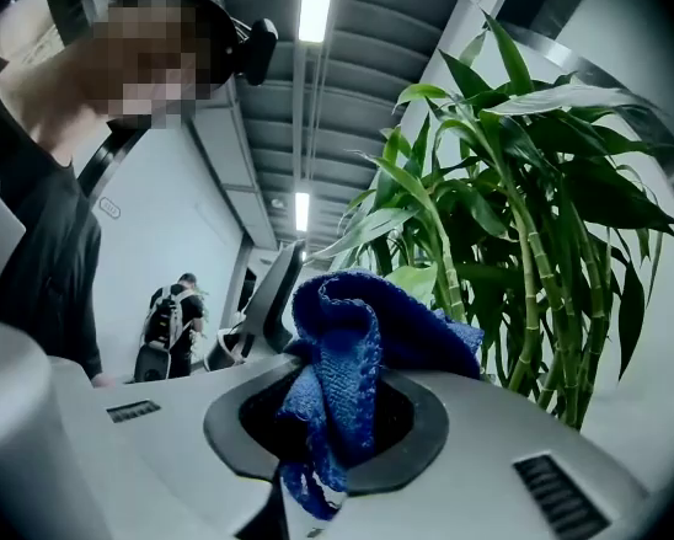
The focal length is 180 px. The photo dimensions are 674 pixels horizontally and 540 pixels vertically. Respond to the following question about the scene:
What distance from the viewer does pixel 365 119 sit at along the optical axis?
1.789m

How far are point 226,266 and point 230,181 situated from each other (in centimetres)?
234.1

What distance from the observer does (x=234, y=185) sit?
2.582m

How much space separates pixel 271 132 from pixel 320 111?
747 millimetres

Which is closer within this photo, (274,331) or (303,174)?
(274,331)

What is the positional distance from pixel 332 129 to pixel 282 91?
2.465 ft

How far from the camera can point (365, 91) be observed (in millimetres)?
1453

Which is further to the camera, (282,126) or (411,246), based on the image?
(282,126)

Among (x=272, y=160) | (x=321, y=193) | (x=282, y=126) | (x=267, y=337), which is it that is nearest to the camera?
(x=267, y=337)

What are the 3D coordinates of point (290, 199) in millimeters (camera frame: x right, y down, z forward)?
(-913, -1383, 3471)

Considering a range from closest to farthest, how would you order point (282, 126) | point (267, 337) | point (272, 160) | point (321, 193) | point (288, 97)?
1. point (267, 337)
2. point (288, 97)
3. point (282, 126)
4. point (272, 160)
5. point (321, 193)

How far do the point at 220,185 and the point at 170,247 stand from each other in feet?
5.494

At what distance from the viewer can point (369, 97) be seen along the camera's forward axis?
1512 mm

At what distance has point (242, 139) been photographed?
5.968ft

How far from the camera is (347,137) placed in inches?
80.59

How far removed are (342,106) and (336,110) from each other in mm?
84

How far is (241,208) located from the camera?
127.98 inches

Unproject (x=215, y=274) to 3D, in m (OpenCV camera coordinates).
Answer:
(-2.646, 0.140, 3.661)

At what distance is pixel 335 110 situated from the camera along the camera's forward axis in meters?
1.692

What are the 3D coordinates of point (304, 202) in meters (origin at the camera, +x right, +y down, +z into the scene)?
(-0.555, -1.151, 3.025)

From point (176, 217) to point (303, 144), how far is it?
211.9 cm

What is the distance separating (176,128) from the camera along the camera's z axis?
5.144 feet

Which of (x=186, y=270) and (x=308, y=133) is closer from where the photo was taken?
(x=308, y=133)
